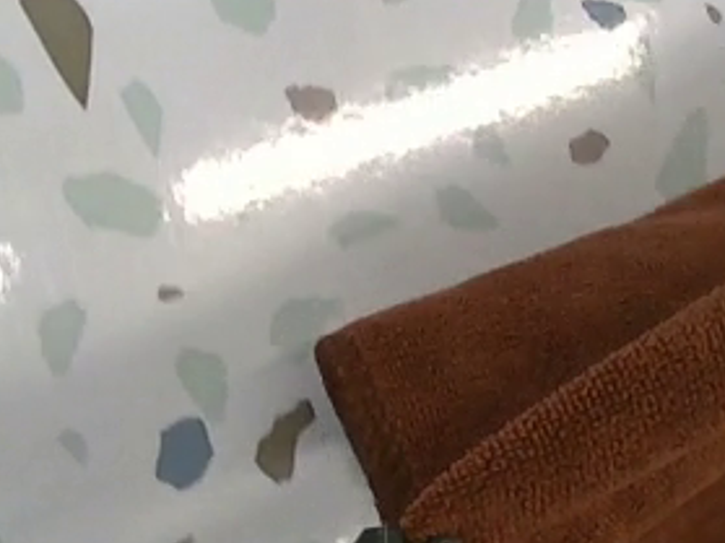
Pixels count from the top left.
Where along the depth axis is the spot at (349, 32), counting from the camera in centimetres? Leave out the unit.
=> 23.2
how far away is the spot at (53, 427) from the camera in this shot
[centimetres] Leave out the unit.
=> 21.9
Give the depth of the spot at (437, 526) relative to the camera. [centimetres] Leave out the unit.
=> 14.6
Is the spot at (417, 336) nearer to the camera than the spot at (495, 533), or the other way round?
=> spot at (495, 533)
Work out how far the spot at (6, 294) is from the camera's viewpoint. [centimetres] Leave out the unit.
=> 21.9
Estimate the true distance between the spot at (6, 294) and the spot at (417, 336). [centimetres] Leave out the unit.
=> 8.8
